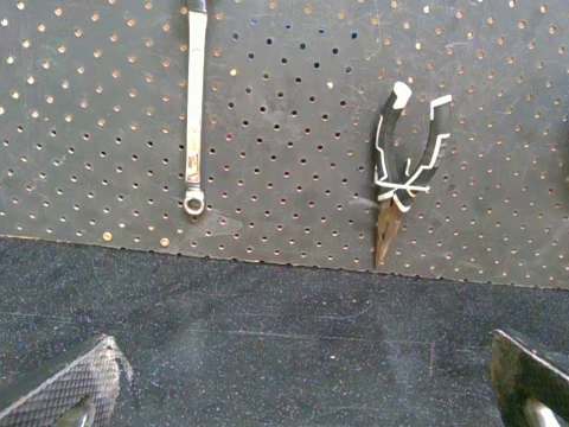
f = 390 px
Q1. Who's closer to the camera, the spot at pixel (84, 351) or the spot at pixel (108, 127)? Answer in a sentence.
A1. In the depth comparison of the spot at pixel (84, 351) and the spot at pixel (108, 127), the closer one is the spot at pixel (84, 351).

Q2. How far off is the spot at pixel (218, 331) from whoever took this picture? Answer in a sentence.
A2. The z-distance from the camera to the spot at pixel (218, 331) is 29.6cm.

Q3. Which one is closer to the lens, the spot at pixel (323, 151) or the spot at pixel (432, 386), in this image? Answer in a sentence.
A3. From the camera's viewpoint, the closer of the spot at pixel (323, 151) and the spot at pixel (432, 386) is the spot at pixel (432, 386).

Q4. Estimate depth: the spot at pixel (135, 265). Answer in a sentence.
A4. Relative to the camera, the spot at pixel (135, 265) sits at a depth of 34.9cm.

